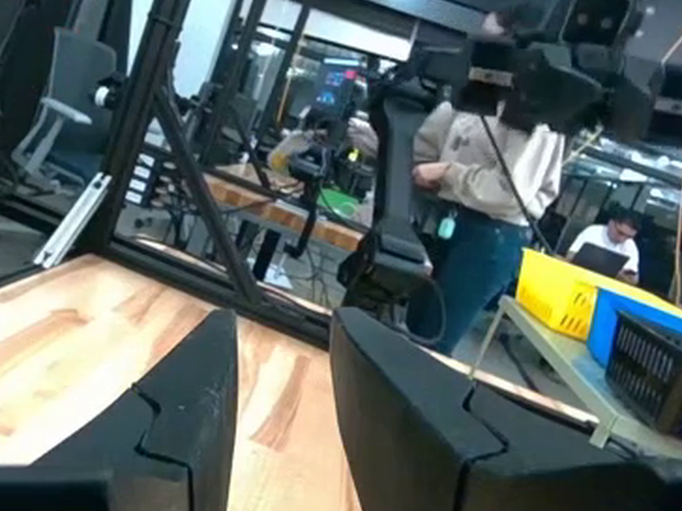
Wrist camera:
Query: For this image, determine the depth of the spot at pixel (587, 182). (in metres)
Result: Close to 4.104 metres.
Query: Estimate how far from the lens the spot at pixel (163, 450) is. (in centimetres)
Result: I'd say 6.0 centimetres.
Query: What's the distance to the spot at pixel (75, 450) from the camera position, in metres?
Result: 0.059 metres.
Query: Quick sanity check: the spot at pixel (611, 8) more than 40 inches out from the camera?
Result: Nope.
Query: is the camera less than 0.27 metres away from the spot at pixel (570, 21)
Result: Nope.
